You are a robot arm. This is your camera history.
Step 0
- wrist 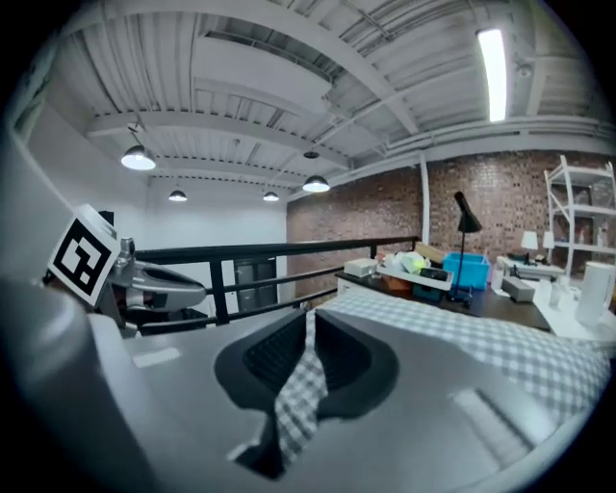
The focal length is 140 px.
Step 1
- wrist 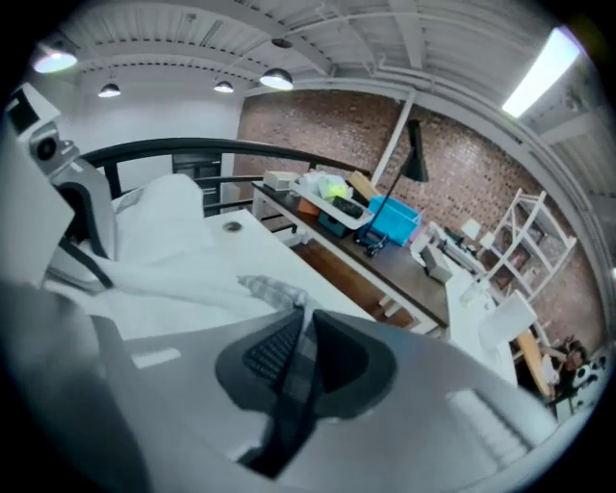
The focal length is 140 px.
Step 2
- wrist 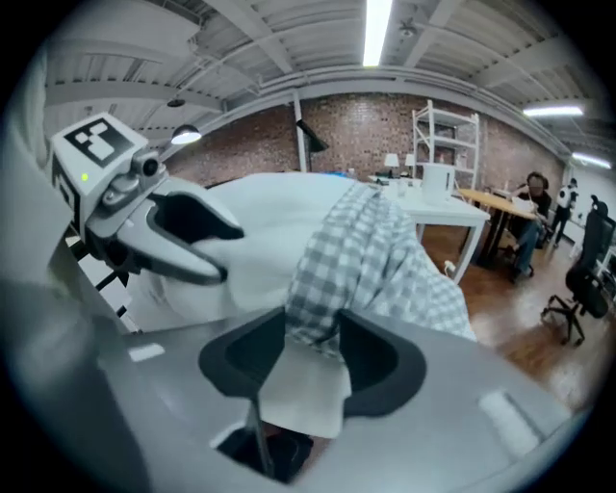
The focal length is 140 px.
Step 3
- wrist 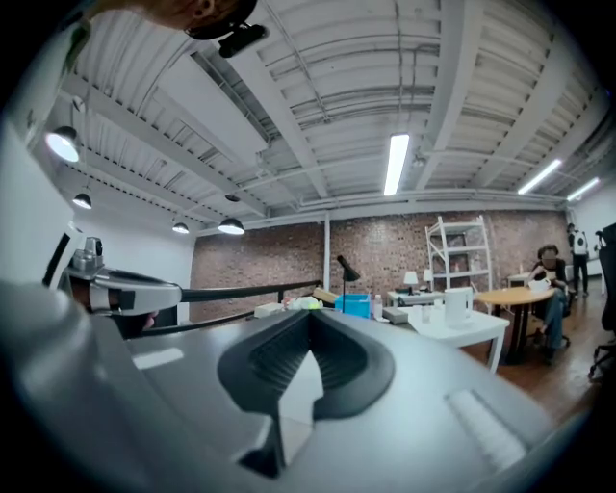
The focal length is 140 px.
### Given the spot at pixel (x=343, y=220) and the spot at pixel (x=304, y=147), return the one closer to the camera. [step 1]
The spot at pixel (x=343, y=220)

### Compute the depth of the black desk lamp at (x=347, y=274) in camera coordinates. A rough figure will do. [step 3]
1.0 metres

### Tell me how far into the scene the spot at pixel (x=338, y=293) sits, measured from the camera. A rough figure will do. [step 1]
0.4 metres

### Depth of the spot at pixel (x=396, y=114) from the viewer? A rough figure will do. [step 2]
1.9 metres

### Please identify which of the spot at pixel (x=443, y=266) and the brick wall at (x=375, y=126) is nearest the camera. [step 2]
The spot at pixel (x=443, y=266)

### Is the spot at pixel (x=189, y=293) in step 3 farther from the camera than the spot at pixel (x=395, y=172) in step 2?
Nope

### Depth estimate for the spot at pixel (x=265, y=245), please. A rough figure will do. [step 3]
4.0 metres

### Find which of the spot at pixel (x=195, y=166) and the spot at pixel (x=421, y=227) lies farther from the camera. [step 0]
The spot at pixel (x=195, y=166)

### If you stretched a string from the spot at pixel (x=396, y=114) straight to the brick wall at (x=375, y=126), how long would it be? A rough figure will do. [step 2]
0.5 metres

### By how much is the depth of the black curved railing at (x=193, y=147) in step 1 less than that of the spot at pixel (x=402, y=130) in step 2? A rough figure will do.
1.5 metres

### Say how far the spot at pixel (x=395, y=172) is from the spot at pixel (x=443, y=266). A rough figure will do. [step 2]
2.0 metres

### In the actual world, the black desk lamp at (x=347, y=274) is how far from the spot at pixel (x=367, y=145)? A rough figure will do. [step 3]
2.0 metres

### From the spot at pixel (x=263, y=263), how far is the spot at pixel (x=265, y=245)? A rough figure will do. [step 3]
0.5 metres

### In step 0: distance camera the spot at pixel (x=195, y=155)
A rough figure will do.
2.9 metres

